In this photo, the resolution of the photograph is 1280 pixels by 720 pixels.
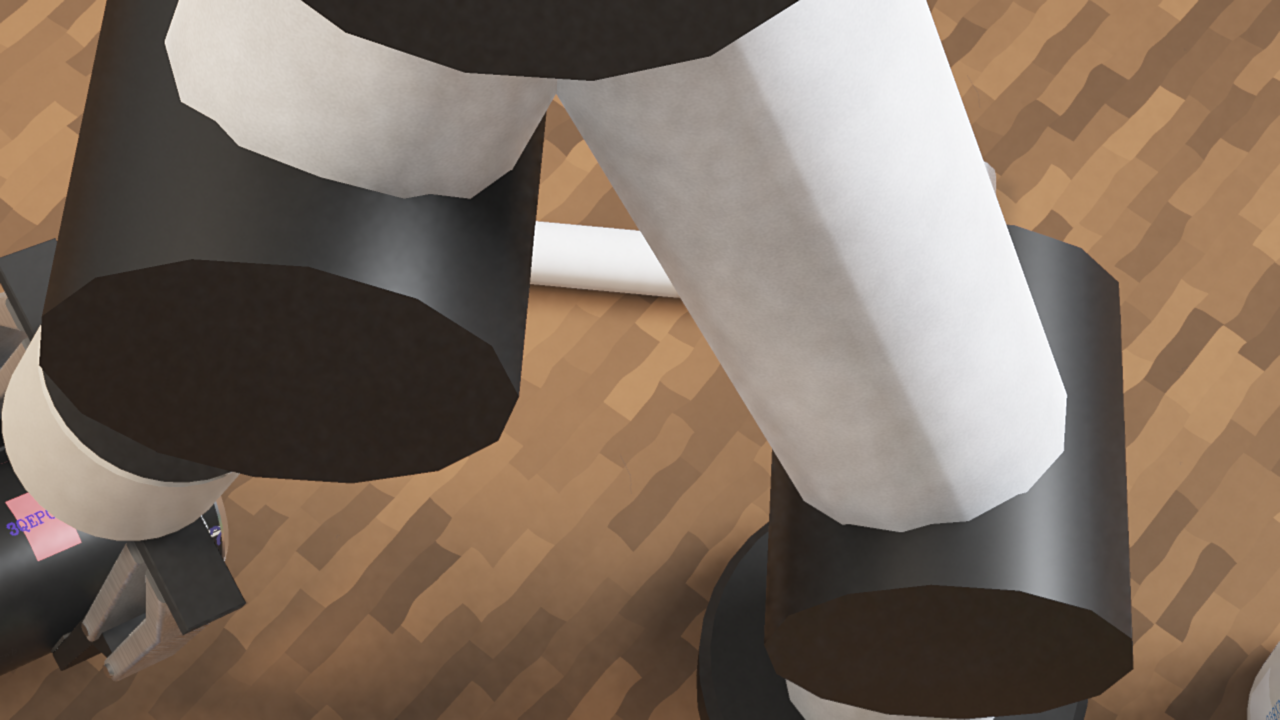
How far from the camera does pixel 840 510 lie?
659mm

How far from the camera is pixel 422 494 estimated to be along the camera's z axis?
920 millimetres

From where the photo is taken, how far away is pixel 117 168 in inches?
19.98

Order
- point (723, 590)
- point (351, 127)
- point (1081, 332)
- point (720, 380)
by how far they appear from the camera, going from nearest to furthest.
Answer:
point (351, 127), point (1081, 332), point (723, 590), point (720, 380)

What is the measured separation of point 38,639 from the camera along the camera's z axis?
2.615 feet

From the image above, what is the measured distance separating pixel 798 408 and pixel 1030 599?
98mm

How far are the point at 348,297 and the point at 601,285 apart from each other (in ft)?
1.493

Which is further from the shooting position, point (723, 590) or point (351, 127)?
point (723, 590)

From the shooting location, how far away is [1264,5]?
1033 mm

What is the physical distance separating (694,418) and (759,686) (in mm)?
130

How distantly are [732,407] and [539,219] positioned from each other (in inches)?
4.54

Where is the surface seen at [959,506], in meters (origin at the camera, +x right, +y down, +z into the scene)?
(0.086, 0.040, 0.648)

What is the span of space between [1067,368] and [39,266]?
307mm

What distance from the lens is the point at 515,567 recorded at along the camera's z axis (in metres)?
0.906

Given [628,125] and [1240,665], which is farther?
[1240,665]

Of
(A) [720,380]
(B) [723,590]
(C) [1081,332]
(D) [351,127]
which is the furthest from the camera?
(A) [720,380]

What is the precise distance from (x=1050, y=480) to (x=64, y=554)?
0.332 m

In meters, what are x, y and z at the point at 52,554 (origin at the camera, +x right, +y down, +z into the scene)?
(-0.194, 0.064, 0.792)

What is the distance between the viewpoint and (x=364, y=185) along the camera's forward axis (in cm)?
49.8

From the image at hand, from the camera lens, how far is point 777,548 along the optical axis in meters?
0.697

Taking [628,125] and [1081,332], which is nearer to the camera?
[628,125]

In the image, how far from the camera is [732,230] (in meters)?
0.523

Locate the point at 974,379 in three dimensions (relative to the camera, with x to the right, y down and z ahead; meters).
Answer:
(0.084, 0.005, 0.604)
